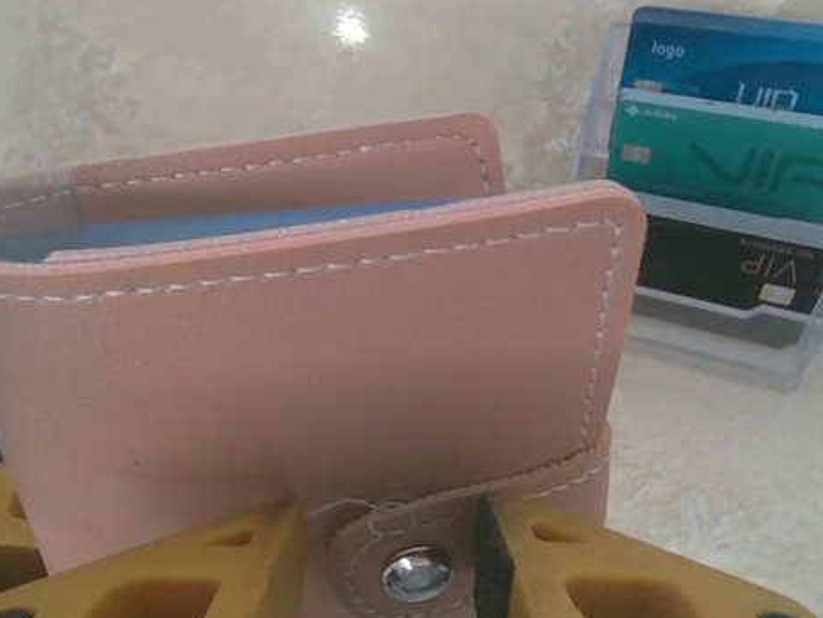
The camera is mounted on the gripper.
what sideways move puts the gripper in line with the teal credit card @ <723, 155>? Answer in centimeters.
right: 12.6
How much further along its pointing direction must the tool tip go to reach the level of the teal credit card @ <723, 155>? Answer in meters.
0.197
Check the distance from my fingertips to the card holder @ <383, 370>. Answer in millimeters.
29
